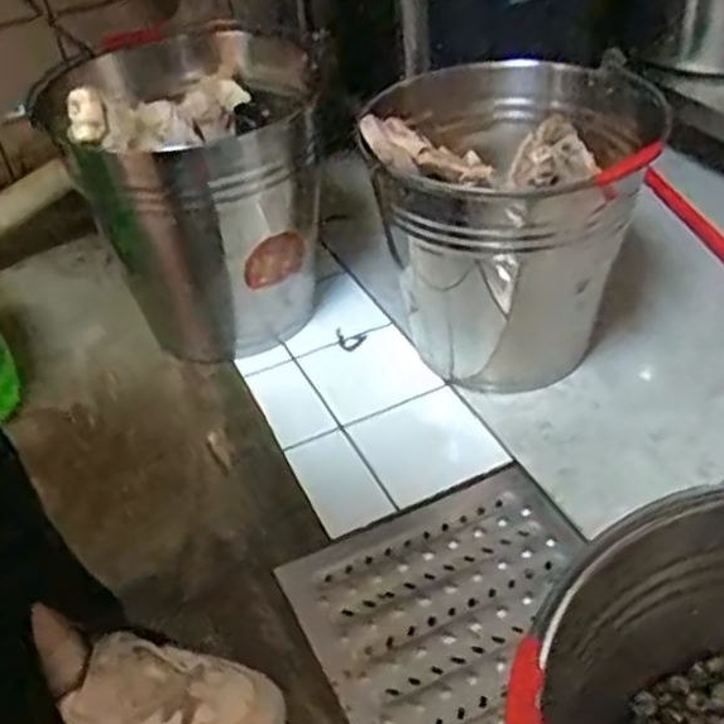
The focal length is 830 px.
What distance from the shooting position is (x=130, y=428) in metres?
1.031

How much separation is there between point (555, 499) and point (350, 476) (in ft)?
0.734

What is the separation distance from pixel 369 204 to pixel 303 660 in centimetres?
74.9

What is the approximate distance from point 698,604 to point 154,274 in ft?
2.471

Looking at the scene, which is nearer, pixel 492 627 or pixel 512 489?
pixel 492 627

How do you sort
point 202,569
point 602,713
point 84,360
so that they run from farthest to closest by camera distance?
point 84,360 → point 202,569 → point 602,713

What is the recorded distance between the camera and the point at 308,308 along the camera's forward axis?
3.616 feet

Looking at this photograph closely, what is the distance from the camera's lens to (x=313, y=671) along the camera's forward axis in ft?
2.439

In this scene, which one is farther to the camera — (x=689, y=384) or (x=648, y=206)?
(x=648, y=206)

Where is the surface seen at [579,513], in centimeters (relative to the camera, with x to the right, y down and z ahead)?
(22.6, 15.8, 85.9)

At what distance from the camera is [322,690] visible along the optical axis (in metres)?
0.728

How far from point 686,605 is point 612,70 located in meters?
0.592

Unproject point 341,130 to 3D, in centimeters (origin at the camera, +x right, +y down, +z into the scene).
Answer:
(-3.2, -36.1, 131.3)

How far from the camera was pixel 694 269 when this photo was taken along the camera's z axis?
3.782 feet

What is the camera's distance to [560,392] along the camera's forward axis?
1.005m

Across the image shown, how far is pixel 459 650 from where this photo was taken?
0.754 meters

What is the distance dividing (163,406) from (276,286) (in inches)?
8.35

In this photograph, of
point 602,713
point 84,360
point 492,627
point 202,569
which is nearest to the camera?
point 602,713

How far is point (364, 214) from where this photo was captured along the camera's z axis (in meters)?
1.284

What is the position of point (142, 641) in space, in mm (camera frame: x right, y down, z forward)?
(-179, 227, 669)

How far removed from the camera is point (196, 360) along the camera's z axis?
3.597 feet

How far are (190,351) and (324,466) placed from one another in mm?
274

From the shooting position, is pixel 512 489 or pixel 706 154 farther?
pixel 706 154
